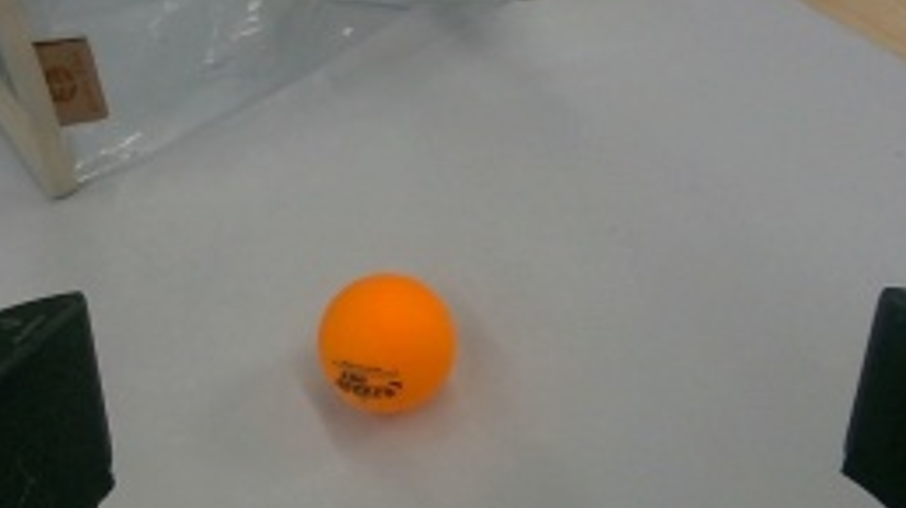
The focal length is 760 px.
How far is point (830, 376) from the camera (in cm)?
23.4
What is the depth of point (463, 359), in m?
0.241
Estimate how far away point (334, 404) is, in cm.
23.3
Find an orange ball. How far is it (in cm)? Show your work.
Position in the image: (383, 341)
Endpoints: (388, 275), (388, 415)
Size in the image = 415 - 275 = 140 px
Real size ~ 3.9 cm
Depth = focal length * real size / size in the image = 760 * 3.9 / 140 = 21.2 cm
